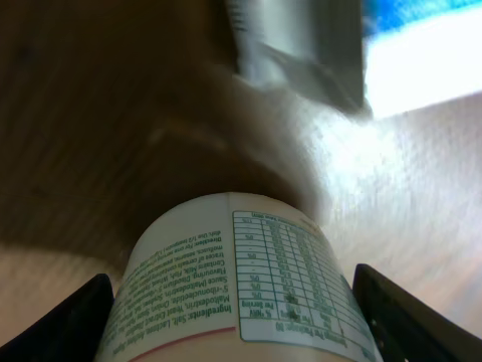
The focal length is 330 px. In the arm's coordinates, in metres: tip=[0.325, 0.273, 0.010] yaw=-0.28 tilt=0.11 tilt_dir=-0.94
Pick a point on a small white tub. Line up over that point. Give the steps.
Small white tub: at (236, 262)
Going straight down, the gripper lands at: (223, 251)
Error right in the picture ≈ 0.001 m
Error up in the picture ≈ 0.025 m, ignoring height (the point only appears below the landing spot because of the viewpoint)
Picture right, in the arm's axes = (cos(yaw), sin(yaw)) = (cos(-0.28), sin(-0.28)) = (0.961, -0.276)
Picture up, in the arm's axes = (-sin(yaw), cos(yaw)) = (0.276, 0.961)
Move = error right × picture right + error up × picture up = 0.001 × (0.961, -0.276) + 0.025 × (0.276, 0.961) = (0.008, 0.024) m
New position = tip + move = (0.325, 0.273) + (0.008, 0.024) = (0.333, 0.297) m
Length of the move = √(0.008² + 0.024²) = 0.025 m
Lined up already (within 0.02 m)? 0.025 ≥ 0.02, so no
